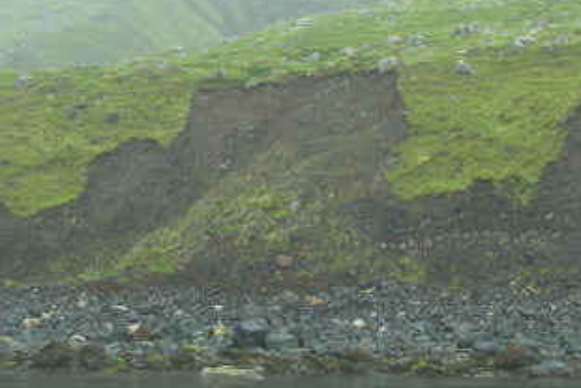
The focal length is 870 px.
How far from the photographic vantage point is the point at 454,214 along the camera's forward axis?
7325 cm

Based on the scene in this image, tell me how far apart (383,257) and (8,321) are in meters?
28.6

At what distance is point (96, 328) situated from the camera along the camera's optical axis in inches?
2242

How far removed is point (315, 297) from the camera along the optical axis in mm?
66022

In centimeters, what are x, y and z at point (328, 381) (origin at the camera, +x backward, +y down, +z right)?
(-4053, 867, 180)

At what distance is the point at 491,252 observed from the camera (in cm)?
6955

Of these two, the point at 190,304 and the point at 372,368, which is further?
the point at 190,304

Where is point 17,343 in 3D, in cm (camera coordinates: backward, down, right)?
(-5199, 865, -1566)

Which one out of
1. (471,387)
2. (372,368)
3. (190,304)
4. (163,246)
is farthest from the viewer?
(163,246)

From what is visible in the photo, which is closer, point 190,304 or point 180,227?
point 190,304

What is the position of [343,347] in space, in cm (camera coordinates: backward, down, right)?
(-4790, 842, 295)

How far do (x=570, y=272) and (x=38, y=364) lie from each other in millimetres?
39731

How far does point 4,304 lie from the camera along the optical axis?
6946 centimetres

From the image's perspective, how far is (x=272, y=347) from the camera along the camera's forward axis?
50.0 meters

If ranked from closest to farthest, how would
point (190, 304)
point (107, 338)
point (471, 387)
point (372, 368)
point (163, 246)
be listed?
1. point (471, 387)
2. point (372, 368)
3. point (107, 338)
4. point (190, 304)
5. point (163, 246)

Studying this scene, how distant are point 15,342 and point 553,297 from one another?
122 ft

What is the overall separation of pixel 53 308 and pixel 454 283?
30392mm

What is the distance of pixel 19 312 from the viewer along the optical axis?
211 feet

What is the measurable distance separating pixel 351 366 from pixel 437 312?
1675 cm

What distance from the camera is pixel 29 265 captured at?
81.6 meters

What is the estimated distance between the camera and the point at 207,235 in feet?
249

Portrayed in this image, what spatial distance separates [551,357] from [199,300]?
97.1 ft

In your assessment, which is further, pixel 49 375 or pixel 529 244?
pixel 529 244
